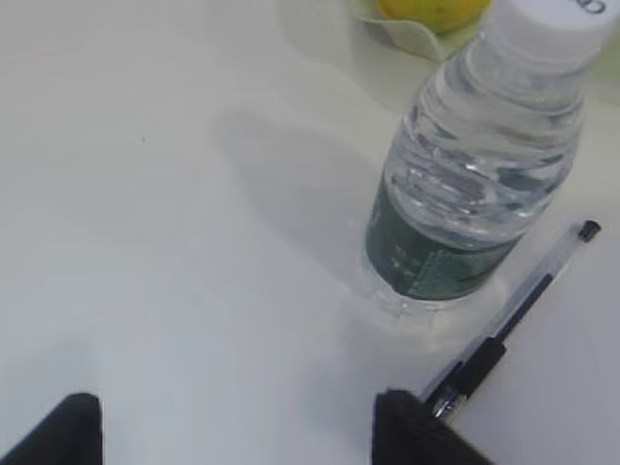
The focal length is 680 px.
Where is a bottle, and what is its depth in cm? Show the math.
Pixel: (479, 159)
Endpoints: (428, 79), (570, 171)
Size in pixels = √((570 - 428)² + (171 - 79)²) = 169 px
Actual size ≈ 5.4 cm
Distance = focal length × actual size / size in pixels = 680 × 5.4 / 169 = 21.7 cm
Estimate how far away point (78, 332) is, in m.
0.33
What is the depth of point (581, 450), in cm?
29.8
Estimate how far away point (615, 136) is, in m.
0.36
